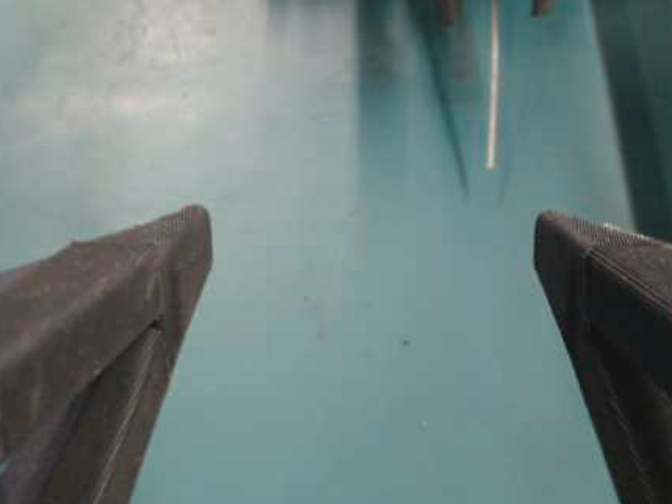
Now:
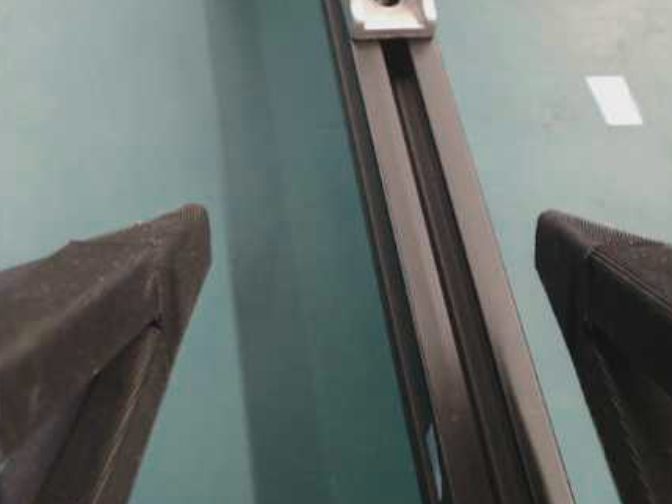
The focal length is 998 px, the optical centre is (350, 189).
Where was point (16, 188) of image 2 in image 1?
[499, 313]
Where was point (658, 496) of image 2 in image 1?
on the gripper
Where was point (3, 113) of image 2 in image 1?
[482, 251]
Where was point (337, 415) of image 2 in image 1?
out of view
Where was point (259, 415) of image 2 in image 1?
out of view
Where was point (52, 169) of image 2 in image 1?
[523, 299]
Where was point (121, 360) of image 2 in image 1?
on the gripper
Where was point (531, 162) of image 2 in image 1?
out of view
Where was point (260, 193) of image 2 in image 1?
out of view
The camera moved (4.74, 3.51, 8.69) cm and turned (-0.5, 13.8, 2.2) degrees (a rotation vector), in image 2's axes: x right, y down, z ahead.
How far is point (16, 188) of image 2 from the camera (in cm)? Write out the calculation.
Same point in image 1: (499, 313)
Lens distortion: small
With the camera's turn undone = (499, 313) rotated by (0.5, -13.8, -2.2) degrees = (262, 302)
Shift in x = 262 - 16 = 246 px
Pixels from centre = 262 - 350 = -88 px
Depth = (focal length · move right - pixels from centre · move ahead) / shift = (998 · 4.74 - (-88) · 8.69) / 246 = (4730.52 - (-764.72)) / 246 = 5495.24 / 246 = 22.3 cm
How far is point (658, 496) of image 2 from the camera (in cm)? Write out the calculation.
Same point in image 1: it moves with the camera, so can't triangulate
Depth by eye ≈ 12.5 cm
